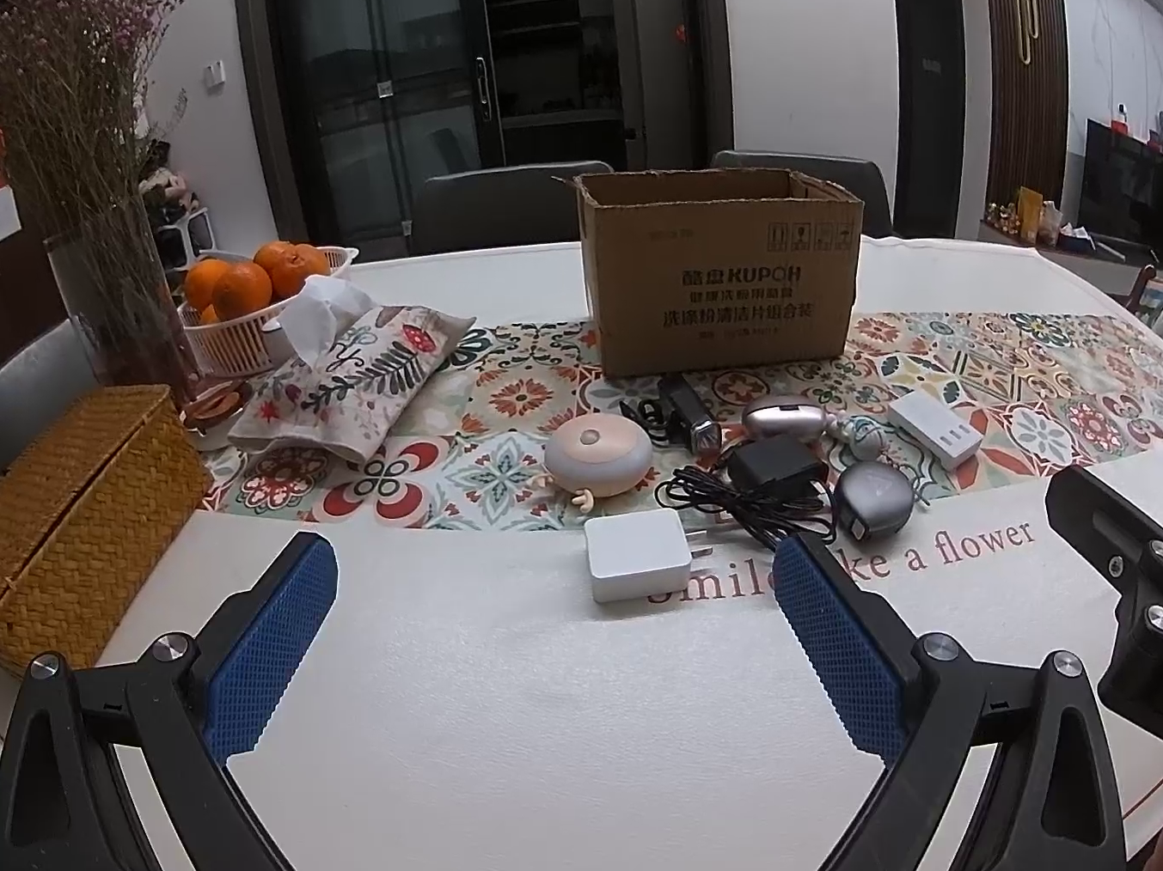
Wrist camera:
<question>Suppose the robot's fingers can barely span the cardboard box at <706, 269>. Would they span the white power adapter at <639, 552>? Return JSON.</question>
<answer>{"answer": "yes"}</answer>
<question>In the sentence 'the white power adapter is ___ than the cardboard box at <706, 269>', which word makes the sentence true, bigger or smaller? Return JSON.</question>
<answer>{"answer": "smaller"}</answer>
